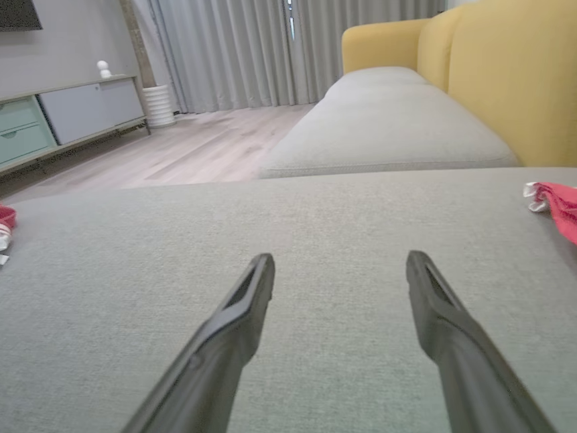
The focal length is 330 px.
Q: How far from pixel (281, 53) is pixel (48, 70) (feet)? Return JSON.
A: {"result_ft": 6.7}
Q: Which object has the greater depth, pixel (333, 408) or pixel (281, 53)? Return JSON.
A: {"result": "pixel (281, 53)"}
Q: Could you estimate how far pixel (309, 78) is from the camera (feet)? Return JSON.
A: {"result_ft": 12.1}
